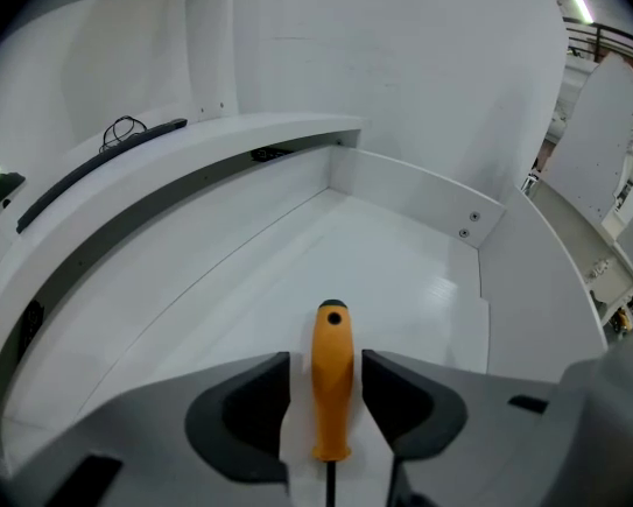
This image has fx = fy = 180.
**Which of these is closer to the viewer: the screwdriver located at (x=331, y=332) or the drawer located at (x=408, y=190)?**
screwdriver

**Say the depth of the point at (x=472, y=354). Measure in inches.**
4.3

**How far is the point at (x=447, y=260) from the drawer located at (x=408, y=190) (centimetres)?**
11.9

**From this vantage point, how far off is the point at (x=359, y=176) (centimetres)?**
27.5

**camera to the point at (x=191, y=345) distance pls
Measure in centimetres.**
11.7

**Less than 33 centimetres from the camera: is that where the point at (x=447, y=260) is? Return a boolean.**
True

